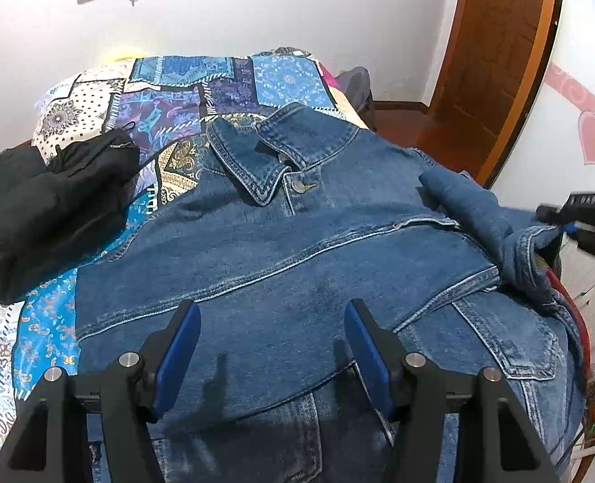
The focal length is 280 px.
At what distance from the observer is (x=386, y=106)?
6.059 ft

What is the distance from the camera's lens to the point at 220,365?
0.17m

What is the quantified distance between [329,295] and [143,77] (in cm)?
61.3

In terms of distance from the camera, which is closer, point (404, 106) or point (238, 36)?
point (238, 36)

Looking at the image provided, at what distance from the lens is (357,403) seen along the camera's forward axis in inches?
5.50

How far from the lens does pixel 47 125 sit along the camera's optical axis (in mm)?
333

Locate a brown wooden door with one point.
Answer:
(504,41)

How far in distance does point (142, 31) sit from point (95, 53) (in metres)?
0.25

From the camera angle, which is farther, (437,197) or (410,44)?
(410,44)

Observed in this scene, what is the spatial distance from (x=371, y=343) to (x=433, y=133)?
6.901 ft

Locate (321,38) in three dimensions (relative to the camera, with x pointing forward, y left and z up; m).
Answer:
(1.266, -0.163, 1.134)

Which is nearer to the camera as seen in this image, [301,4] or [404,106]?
[301,4]

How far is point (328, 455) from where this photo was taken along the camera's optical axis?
0.12 meters

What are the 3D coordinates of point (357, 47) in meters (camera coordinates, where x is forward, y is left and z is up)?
(1.382, -0.394, 1.178)

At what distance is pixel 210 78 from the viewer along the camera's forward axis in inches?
20.48

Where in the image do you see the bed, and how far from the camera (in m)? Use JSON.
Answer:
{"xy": [190, 91], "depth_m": 0.490}

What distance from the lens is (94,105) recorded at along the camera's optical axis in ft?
1.29

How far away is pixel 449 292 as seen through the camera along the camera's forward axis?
0.556ft

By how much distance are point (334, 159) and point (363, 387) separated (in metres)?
0.23
